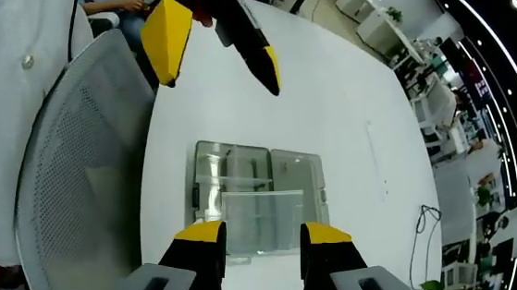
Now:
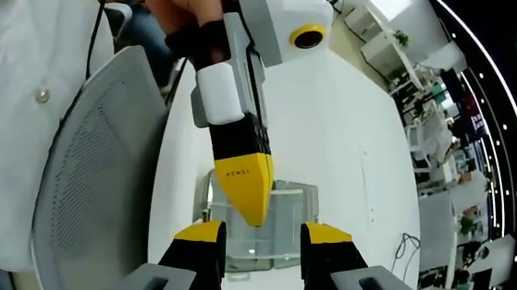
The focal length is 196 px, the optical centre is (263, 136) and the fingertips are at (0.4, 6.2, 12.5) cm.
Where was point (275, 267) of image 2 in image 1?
[278, 251]
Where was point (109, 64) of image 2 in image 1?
[90, 45]
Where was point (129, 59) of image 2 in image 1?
[109, 41]
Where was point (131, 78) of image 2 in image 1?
[112, 62]
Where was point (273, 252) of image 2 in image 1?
[276, 232]
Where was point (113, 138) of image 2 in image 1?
[98, 122]
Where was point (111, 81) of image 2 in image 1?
[93, 61]
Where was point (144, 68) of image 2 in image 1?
[125, 51]
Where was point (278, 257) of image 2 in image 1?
[281, 242]
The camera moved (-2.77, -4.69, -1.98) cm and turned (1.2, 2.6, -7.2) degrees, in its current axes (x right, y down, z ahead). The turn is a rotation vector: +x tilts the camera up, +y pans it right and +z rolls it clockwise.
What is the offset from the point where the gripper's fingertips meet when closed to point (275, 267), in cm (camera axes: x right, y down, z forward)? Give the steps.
In image 1: (278, 251)
Lens distortion: too large to triangulate
Estimated depth ≈ 27.5 cm
Right of the camera ≈ 2.0 cm
Down from the camera ≈ 21.9 cm
Offset = (right, down, depth) - fingertips = (2.0, 21.9, 27.5) - (0.4, 6.2, 12.5) = (1.6, 15.7, 15.0) cm
Between the fingers? no
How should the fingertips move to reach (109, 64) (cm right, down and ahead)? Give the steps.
In image 1: (90, 45)
Lens distortion: too large to triangulate
Estimated depth ≈ 16.0 cm
Right of the camera ≈ -17.4 cm
Down from the camera ≈ -8.2 cm
Offset = (right, down, depth) - fingertips = (-17.4, -8.2, 16.0) - (0.4, 6.2, 12.5) = (-17.8, -14.4, 3.5) cm
Between the fingers? no
